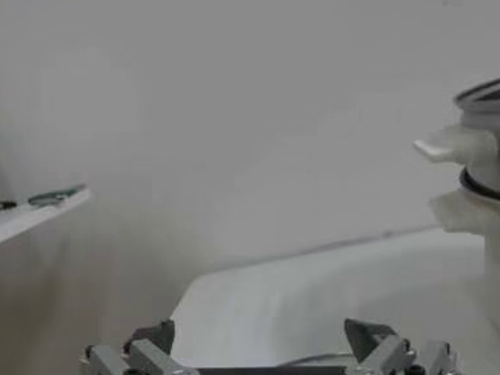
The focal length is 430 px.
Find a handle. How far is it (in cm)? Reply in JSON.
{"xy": [460, 145], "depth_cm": 31.4}
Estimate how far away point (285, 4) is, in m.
0.63
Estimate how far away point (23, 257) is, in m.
0.88
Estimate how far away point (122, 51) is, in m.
0.71
